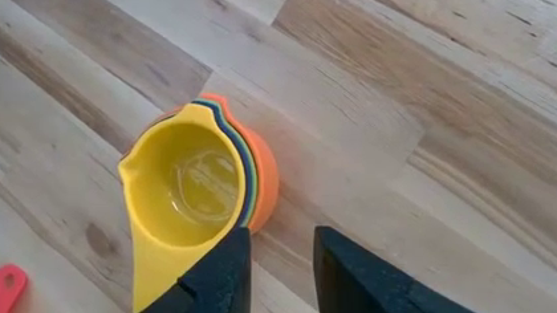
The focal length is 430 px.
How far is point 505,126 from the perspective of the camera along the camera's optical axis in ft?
0.802

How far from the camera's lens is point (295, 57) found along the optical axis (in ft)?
0.916

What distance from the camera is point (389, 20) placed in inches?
10.40

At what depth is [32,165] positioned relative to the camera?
1.101 feet

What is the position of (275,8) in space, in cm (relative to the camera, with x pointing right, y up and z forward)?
(-0.3, 9.6, 28.4)

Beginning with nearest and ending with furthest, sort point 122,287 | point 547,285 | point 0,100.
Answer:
point 547,285, point 122,287, point 0,100

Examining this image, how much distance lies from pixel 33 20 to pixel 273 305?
11.65 inches

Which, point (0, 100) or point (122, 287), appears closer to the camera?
point (122, 287)

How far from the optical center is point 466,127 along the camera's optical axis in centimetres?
25.0

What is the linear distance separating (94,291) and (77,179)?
0.284 ft

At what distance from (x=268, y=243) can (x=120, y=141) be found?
13.5 centimetres

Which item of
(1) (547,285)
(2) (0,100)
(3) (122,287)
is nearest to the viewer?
(1) (547,285)

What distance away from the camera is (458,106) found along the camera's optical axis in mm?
252

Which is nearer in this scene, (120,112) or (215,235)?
(215,235)

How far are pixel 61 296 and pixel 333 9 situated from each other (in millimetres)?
291

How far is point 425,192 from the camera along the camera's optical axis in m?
0.254

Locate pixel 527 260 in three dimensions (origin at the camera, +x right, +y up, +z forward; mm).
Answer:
(133, -56, 238)

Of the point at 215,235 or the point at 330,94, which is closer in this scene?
the point at 215,235

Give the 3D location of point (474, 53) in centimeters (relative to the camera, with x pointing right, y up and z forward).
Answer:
(10.8, 5.7, 25.0)

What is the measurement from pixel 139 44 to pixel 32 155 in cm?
13.1

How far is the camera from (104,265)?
31.2 centimetres

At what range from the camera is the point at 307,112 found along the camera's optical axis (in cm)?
27.5

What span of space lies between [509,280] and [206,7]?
9.90 inches
